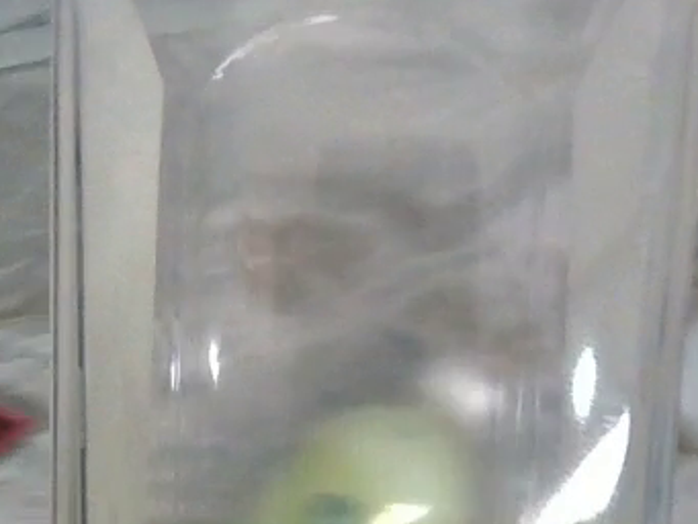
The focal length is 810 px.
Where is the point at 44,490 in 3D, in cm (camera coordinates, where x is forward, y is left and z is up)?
(31.6, 12.4, -9.2)

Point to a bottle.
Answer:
[371,236]

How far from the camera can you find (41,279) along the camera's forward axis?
1.157 feet

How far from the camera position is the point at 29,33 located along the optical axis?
407 millimetres

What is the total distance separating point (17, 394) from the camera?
0.33m

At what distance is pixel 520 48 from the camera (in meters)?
0.26

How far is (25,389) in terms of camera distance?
33.2cm

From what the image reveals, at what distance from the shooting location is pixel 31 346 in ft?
1.11

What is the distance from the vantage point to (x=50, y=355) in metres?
0.34

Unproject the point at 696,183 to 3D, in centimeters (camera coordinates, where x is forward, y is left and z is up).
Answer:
(41.2, -17.6, 3.9)

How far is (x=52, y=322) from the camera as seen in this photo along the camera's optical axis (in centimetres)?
34.0
